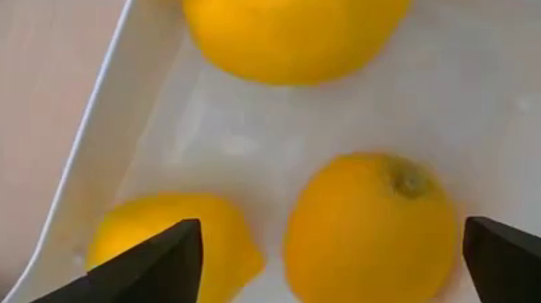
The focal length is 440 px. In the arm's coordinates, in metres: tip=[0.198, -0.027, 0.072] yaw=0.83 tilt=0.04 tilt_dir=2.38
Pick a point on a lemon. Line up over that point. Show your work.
Lemon: pixel (145, 216)
Going straight down, the gripper lands at: (318, 171)
Gap right in the image ≈ -0.061 m
Gap up in the image ≈ -0.010 m
Image right, in the arm's axes = (cos(yaw), sin(yaw)) = (cos(0.83), sin(0.83)) = (0.675, 0.738)
Image up, in the arm's axes = (-sin(yaw), cos(yaw)) = (-0.738, 0.675)
Move = gap right × image right + gap up × image up = -0.061 × (0.675, 0.738) + (-0.010) × (-0.738, 0.675) = (-0.034, -0.052) m
New position = tip + move = (0.198, -0.027) + (-0.034, -0.052) = (0.164, -0.079) m
Length of the move = √((-0.034)² + (-0.052)²) = 0.062 m
Lined up before moving (within 0.02 m)? 0.062 ≥ 0.02, so no
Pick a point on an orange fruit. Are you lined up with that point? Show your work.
Orange fruit: pixel (373, 225)
Going straight down, the gripper lands at: (318, 171)
Gap right in the image ≈ 0.018 m
Gap up in the image ≈ -0.012 m
Image right, in the arm's axes = (cos(yaw), sin(yaw)) = (cos(0.83), sin(0.83)) = (0.675, 0.738)
Image up, in the arm's axes = (-sin(yaw), cos(yaw)) = (-0.738, 0.675)
Move = gap right × image right + gap up × image up = 0.018 × (0.675, 0.738) + (-0.012) × (-0.738, 0.675) = (0.021, 0.005) m
New position = tip + move = (0.198, -0.027) + (0.021, 0.005) = (0.219, -0.022) m
Length of the move = √(0.021² + 0.005²) = 0.022 m
Lined up (within 0.02 m)? 0.022 ≥ 0.02, so no
